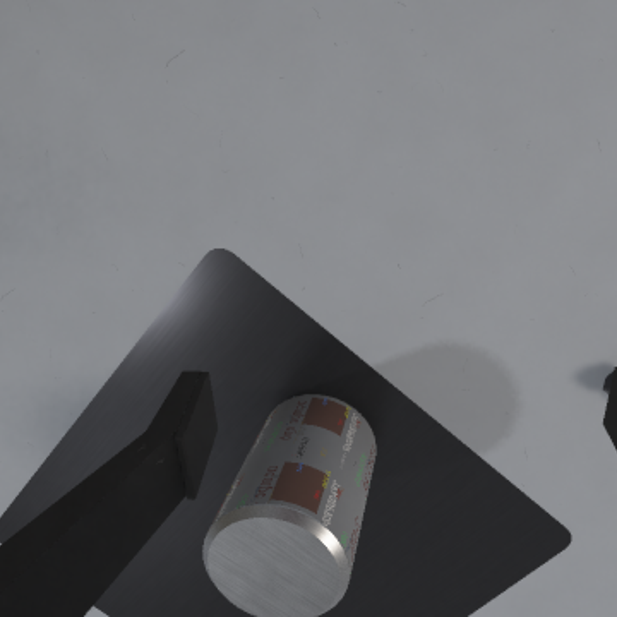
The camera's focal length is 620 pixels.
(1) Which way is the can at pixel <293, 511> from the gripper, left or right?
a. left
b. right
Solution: a
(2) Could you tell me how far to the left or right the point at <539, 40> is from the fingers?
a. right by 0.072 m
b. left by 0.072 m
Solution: a
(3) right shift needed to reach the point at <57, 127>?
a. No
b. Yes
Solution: a
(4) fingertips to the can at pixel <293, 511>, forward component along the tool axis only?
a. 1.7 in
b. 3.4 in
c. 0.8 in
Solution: b
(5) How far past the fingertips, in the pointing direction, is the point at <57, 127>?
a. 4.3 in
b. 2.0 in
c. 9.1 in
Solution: c
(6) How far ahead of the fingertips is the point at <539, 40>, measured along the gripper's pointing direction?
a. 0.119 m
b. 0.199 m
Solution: b
